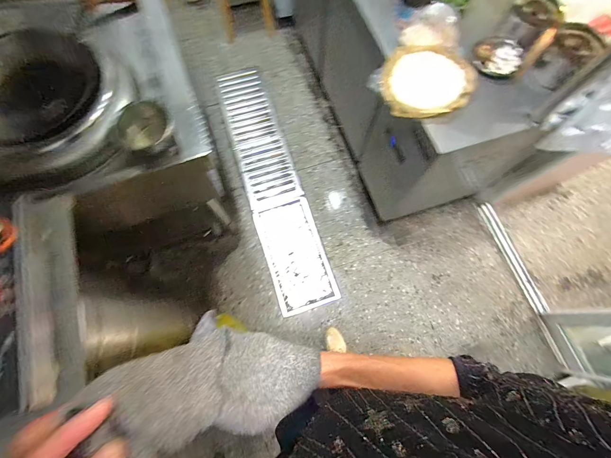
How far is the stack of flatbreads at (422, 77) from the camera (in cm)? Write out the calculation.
Edges: (379, 82), (477, 82)
True size ≈ 27.0 cm
Size in the image = 477 − 379 = 98 px
Focal length ≈ 280 px
Distance from the camera = focal length × true size ÷ size in the image = 280 × 27.0 ÷ 98 = 77.1 cm
